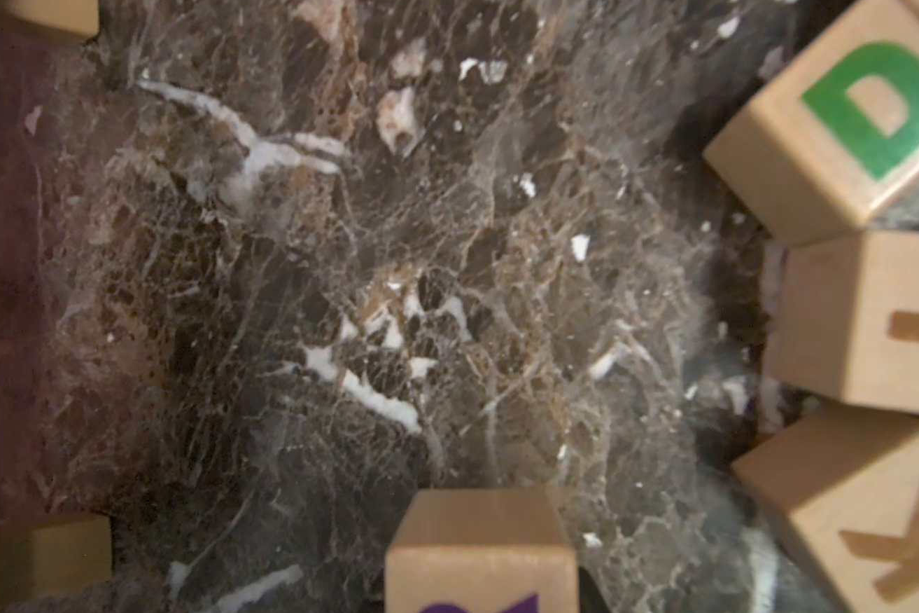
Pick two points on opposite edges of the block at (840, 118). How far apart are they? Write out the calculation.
Actual size ≈ 2.9 cm
Edges: (790, 64), (905, 189)
Size in the image = sqrt((905 - 790)^2 + (189 - 64)^2) = 170 px
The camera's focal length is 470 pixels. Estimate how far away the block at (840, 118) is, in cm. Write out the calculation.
Depth = focal length * actual size / size in the image = 470 * 2.9 / 170 = 8.0 cm
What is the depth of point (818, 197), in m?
0.087
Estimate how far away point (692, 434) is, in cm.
11.7
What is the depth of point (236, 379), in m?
0.140
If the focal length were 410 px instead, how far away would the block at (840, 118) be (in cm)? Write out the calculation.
Depth = focal length * actual size / size in the image = 410 * 2.9 / 170 = 7.0 cm
